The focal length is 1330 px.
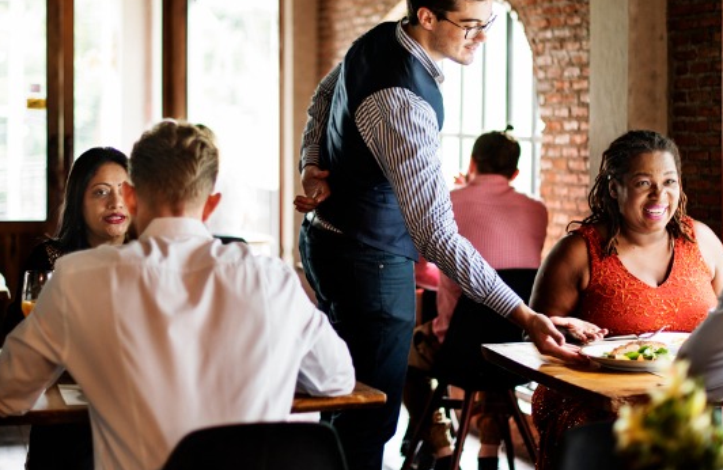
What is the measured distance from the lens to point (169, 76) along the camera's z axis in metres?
10.1

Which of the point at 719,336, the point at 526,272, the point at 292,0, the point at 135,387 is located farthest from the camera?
the point at 292,0

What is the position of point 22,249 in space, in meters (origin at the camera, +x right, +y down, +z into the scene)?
(-2.49, 0.10, 9.80)

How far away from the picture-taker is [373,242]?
3864 mm

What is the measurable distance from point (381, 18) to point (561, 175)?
2.50 m

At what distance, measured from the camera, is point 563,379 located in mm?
3300

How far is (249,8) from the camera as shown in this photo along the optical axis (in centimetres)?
1028

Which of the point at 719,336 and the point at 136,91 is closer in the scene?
the point at 719,336

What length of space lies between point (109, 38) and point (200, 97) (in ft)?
2.70

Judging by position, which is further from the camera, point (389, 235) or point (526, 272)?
point (526, 272)

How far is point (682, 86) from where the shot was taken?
5.96 metres

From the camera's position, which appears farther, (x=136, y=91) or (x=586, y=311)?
(x=136, y=91)

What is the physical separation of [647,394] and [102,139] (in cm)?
747

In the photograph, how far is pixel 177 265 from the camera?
2467mm

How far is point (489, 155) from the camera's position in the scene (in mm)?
5905

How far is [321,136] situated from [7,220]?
6129mm

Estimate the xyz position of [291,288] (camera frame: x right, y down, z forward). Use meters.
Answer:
(-0.13, 0.10, 2.54)

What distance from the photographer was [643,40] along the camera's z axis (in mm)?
6101

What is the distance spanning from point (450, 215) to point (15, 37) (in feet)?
22.3

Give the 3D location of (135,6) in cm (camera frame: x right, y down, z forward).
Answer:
(-172, -174, 1008)

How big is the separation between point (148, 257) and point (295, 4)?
25.8 feet

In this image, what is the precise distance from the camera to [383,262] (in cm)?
389

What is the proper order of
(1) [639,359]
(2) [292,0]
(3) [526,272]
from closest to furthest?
(1) [639,359] < (3) [526,272] < (2) [292,0]
